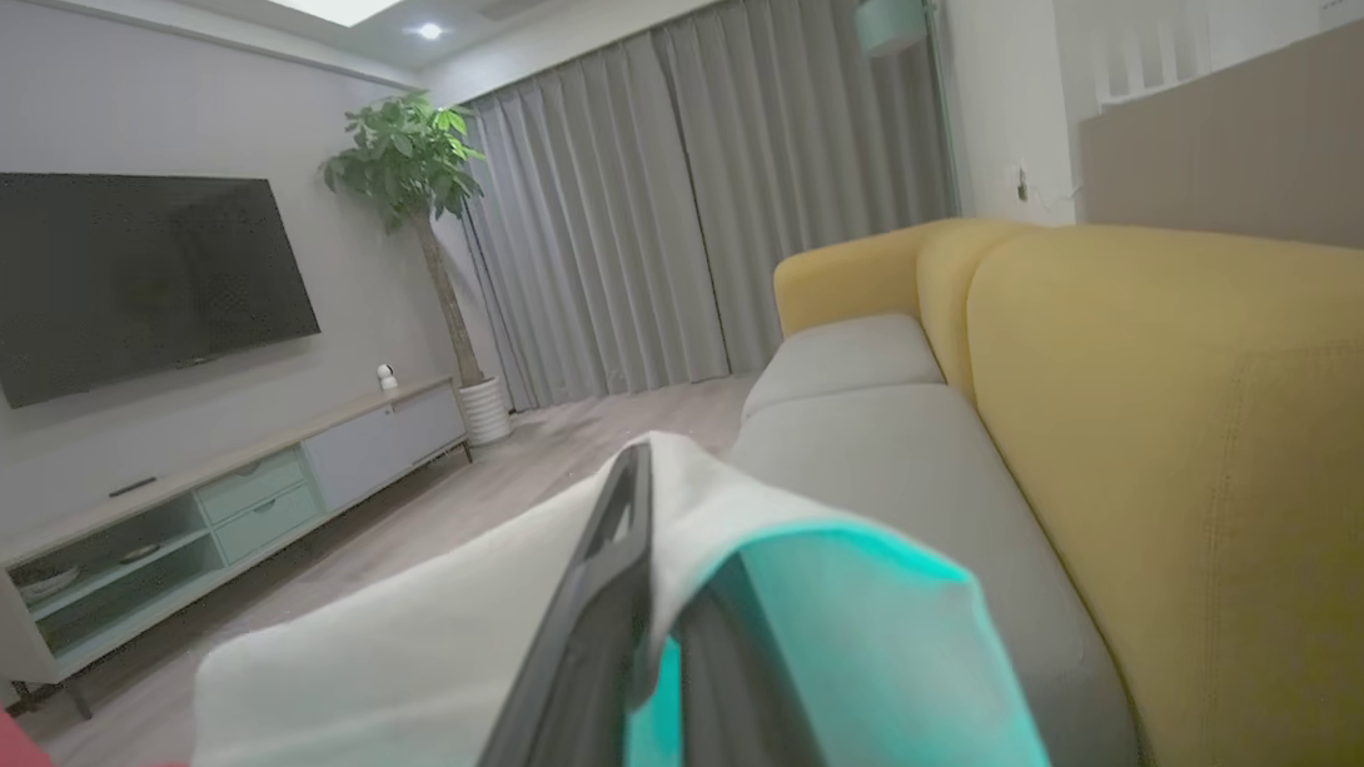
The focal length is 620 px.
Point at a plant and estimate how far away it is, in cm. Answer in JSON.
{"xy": [402, 167], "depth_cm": 327.8}
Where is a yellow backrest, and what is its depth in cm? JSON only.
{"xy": [1214, 367], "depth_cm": 46.7}
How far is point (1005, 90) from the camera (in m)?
1.99
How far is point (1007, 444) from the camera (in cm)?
112.8
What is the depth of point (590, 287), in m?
4.07
